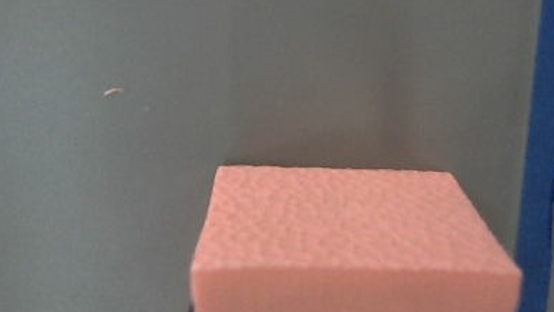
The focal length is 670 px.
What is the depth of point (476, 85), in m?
0.169
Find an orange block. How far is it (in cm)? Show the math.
Position in the image: (358, 291)
Edges: (192, 295), (518, 295)
Span in the image = 518 - 192 = 326 px
Real span ≈ 5.8 cm
Depth = focal length × real span / span in the image = 670 × 5.8 / 326 = 11.9 cm
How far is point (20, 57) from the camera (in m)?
0.172
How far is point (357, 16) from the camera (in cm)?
16.7
